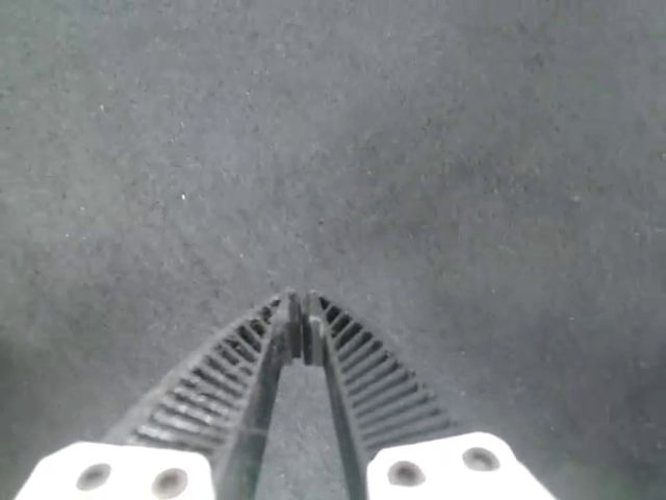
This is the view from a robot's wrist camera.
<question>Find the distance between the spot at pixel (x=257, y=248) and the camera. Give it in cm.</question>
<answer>17.1</answer>
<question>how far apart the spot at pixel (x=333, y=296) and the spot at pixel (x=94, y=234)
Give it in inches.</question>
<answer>3.7</answer>
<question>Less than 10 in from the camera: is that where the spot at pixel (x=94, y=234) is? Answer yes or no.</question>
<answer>Yes.</answer>
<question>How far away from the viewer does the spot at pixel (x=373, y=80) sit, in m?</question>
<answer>0.168</answer>
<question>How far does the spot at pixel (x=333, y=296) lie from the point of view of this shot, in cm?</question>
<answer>16.7</answer>
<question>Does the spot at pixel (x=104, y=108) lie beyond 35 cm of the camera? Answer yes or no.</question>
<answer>No.</answer>
